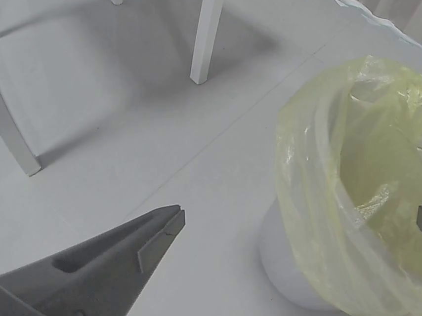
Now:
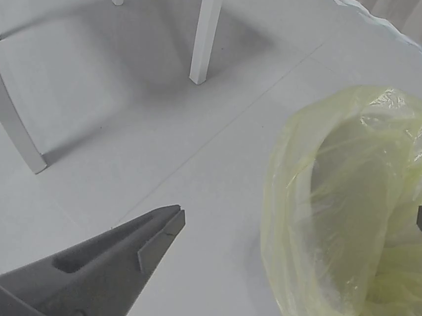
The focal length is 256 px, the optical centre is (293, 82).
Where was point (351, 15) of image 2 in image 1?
[353, 16]
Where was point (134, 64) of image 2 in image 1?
[133, 64]
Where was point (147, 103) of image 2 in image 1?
[146, 103]
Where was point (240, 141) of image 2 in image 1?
[243, 143]
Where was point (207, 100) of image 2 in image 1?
[209, 100]
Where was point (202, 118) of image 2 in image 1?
[203, 119]
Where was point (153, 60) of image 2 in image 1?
[153, 60]
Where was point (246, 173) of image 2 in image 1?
[249, 176]
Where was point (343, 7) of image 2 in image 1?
[345, 8]
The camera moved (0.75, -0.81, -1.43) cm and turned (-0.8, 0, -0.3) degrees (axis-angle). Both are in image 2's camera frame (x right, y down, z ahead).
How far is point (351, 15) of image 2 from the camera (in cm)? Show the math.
Same point in image 1: (353, 16)
Lens distortion: small
Without the rotation = (353, 16) rotated by (0.8, 0, 0.3) degrees = (354, 12)
Parallax in x = 354 − 351 = 3 px, too small to triangulate
Depth by eye ≈ 121.0 cm
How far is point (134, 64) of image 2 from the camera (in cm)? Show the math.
Same point in image 1: (133, 64)
Lens distortion: too large to triangulate
Depth by eye ≈ 48.2 cm
